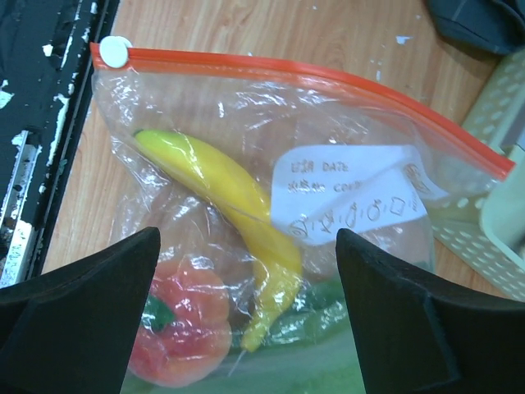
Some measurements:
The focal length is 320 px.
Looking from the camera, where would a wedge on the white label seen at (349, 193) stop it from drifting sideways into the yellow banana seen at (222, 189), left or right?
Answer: left
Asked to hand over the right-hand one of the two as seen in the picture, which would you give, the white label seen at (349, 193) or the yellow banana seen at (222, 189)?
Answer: the white label
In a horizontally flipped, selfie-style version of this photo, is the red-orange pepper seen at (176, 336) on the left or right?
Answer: right
